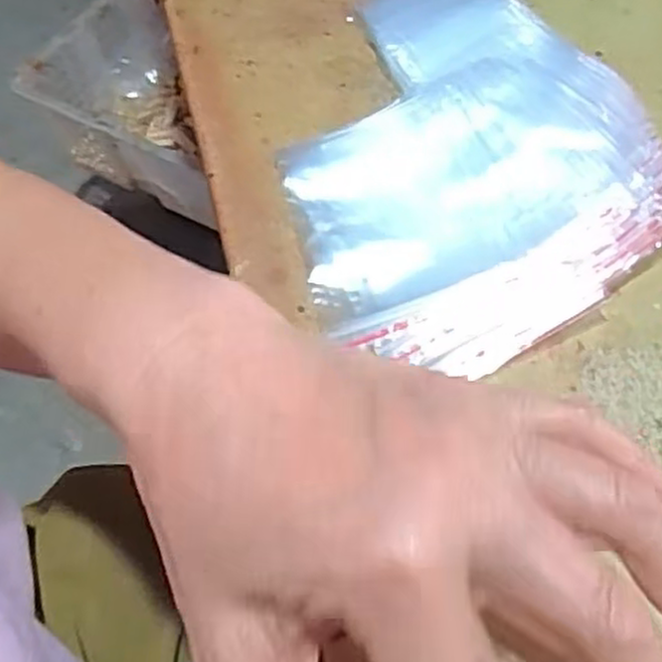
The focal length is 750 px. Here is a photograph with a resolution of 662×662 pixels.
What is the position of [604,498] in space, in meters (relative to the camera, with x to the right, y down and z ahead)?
(0.064, 0.039, 0.177)

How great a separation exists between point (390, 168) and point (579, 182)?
9.4 cm

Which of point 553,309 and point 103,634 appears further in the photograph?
point 103,634

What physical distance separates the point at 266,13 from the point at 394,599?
0.38 m

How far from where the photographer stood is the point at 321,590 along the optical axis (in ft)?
0.54

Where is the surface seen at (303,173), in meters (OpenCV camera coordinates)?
(-0.014, -0.081, 0.376)

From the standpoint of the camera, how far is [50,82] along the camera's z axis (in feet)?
3.39

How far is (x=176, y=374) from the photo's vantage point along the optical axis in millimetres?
202

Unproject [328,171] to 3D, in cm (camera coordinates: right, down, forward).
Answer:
(-0.1, -8.1, 37.4)

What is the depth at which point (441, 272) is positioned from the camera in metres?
0.34

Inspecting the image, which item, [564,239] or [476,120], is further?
[476,120]

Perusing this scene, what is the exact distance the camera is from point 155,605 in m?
0.43

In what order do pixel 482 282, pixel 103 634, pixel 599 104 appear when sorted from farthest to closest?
pixel 103 634, pixel 599 104, pixel 482 282

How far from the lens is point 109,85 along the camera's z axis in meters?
1.06

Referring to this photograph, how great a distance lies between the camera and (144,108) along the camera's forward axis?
1.07 m

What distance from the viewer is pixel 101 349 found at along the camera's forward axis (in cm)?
21.5

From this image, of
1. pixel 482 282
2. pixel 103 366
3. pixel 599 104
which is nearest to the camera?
pixel 103 366

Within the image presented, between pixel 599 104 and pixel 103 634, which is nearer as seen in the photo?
pixel 599 104

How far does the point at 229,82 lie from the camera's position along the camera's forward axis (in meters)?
0.41

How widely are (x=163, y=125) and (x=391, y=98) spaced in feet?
2.24

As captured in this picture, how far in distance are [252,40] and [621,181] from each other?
22.5cm

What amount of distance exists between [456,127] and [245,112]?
0.376ft

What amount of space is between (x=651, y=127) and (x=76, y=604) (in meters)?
0.39
